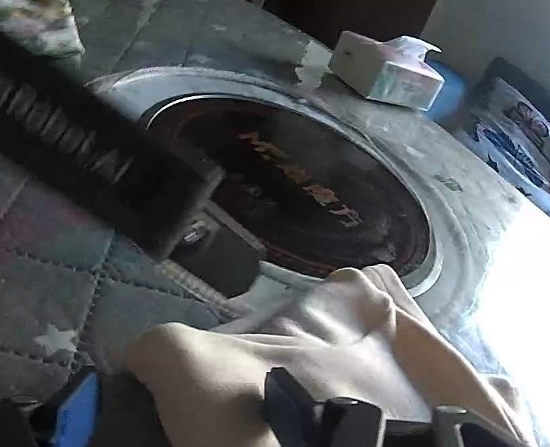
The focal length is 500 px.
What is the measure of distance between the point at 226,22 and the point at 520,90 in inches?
60.09

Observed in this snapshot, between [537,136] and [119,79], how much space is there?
65.04 inches

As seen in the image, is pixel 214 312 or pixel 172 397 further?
pixel 214 312

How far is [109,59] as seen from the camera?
0.394 metres

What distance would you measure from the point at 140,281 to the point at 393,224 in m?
0.210

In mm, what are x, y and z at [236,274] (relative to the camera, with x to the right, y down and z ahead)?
(-11, 15, 142)

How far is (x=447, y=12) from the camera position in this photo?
192.9cm

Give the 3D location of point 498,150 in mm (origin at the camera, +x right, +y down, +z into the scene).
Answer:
(775, -255, 1576)

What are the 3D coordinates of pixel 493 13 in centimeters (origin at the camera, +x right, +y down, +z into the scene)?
(94.5, -87.2, 180.6)

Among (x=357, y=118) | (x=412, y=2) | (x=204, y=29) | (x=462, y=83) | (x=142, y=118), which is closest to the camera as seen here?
(x=142, y=118)

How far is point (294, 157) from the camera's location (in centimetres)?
38.1

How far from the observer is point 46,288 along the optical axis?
0.191m

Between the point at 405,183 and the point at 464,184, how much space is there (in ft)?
0.356

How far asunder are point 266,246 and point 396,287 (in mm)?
77

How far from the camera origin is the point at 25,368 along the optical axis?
158mm

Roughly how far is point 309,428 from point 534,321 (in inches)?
12.33

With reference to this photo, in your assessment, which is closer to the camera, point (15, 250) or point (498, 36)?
point (15, 250)

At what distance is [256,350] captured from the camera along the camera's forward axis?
0.178m

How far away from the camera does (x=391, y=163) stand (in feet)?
1.467

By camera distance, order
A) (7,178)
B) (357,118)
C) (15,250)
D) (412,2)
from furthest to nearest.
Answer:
(412,2)
(357,118)
(7,178)
(15,250)

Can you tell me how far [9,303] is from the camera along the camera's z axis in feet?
0.578

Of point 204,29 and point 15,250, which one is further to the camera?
point 204,29

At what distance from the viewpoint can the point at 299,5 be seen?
8.374 ft
